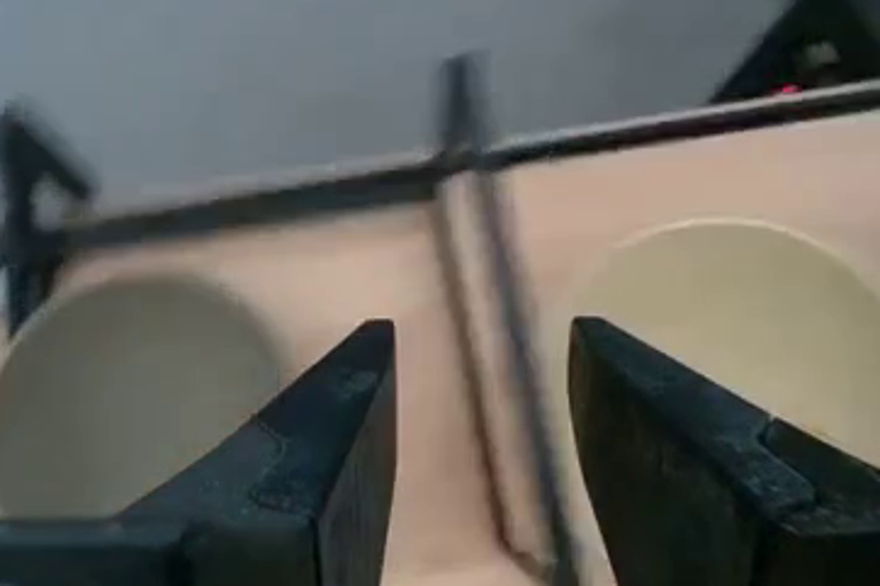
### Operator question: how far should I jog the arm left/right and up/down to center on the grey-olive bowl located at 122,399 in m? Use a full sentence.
In its own frame, the gripper should go toward the grey-olive bowl located at 122,399 by 0.157 metres left and 0.158 metres down.

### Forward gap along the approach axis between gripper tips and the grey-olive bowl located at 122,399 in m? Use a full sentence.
Ignoring sideways offset, the grey-olive bowl located at 122,399 is ahead of the fingertips along the gripper's pointing direction by 0.237 metres.

